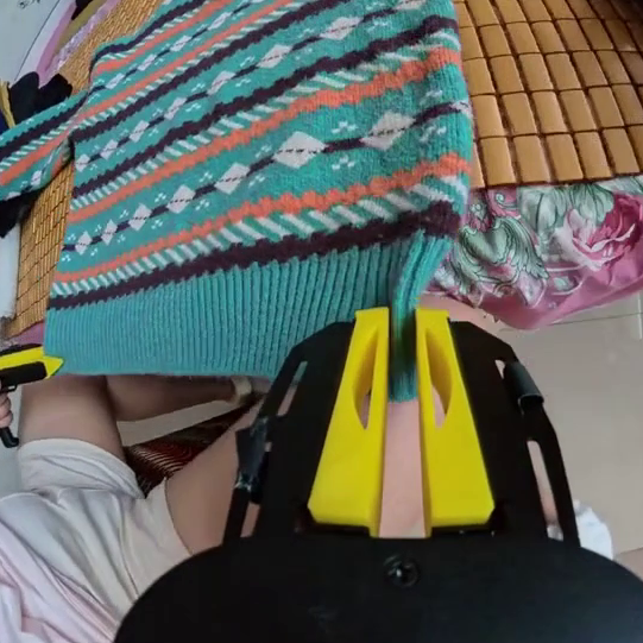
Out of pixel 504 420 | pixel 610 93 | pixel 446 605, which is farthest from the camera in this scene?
pixel 610 93

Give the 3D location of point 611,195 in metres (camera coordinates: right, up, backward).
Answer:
(0.200, 0.091, -0.164)

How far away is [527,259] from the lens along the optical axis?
0.21 meters

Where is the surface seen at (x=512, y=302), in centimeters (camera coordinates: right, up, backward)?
(15.3, 1.5, -23.8)

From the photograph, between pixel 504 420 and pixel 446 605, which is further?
pixel 504 420

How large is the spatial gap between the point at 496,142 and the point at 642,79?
0.503 ft

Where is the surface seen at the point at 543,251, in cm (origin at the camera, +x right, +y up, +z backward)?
(16.0, 5.2, -20.2)

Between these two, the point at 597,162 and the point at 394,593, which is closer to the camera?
the point at 394,593

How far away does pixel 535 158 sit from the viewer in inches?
7.33

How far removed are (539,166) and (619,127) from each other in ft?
0.27

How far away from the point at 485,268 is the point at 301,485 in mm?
215

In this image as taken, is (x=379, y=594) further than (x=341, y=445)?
No

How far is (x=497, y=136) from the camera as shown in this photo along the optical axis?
0.20 meters

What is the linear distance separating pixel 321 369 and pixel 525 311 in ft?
0.75

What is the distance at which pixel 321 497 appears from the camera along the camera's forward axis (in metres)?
0.06

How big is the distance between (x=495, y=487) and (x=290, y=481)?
4.3 centimetres

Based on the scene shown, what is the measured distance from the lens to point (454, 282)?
0.24 metres

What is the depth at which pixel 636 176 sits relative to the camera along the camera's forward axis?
152 mm

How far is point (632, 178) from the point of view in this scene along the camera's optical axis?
15.4cm

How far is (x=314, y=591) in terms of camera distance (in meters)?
0.04

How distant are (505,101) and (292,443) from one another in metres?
0.27

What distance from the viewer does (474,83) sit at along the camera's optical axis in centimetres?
20.2

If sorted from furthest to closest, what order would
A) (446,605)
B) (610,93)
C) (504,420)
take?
1. (610,93)
2. (504,420)
3. (446,605)
